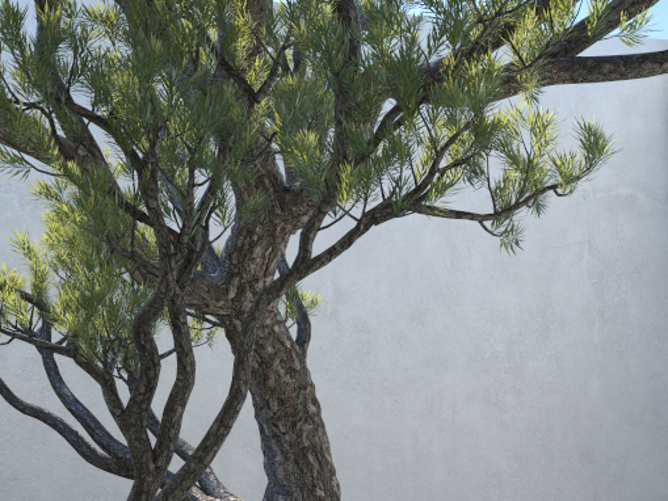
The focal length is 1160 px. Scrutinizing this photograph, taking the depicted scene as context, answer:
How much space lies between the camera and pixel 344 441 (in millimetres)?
5149

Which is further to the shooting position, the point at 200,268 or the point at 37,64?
the point at 200,268

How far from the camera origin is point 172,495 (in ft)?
4.86

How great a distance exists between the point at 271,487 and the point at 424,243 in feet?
11.2

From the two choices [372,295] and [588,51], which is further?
[588,51]

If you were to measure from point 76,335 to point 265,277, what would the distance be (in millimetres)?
478

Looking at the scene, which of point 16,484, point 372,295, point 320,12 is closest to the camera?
point 320,12

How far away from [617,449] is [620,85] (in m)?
1.84

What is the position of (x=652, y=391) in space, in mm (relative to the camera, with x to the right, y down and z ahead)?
(1626, 717, 5780)

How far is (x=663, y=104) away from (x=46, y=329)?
14.0 ft

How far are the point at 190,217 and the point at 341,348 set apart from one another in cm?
384

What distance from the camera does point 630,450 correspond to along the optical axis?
5.70 meters

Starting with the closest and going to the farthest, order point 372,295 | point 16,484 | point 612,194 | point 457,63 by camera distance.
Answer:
point 457,63 < point 16,484 < point 372,295 < point 612,194

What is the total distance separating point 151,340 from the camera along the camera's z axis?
1.51 meters

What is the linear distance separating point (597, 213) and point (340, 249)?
4.59m

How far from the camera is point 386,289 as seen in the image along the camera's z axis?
17.4 ft

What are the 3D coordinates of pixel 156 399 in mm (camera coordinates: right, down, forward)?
(-732, 620, 4872)

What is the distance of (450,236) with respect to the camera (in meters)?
5.44

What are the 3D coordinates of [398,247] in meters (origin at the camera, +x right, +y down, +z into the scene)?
(0.30, -0.01, 5.34)

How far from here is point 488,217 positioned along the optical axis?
1.30 metres

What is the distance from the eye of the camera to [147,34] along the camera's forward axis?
150 centimetres

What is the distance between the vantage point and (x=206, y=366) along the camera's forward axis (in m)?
4.96

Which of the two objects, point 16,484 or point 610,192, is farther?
point 610,192
